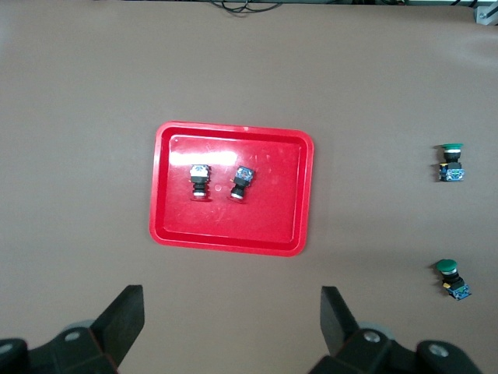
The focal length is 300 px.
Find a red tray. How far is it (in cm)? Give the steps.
Pixel: (265, 225)
Endpoints: (152, 181), (309, 194)
Apparent size = sqrt((309 - 152)^2 + (194 - 181)^2) = 158 px
Physical size ≈ 33.2 cm
Distance from the camera = focal length * physical size / apparent size = 300 * 33.2 / 158 = 63.0 cm
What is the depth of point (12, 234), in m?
0.68
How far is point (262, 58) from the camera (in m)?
0.65
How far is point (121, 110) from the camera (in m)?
0.67
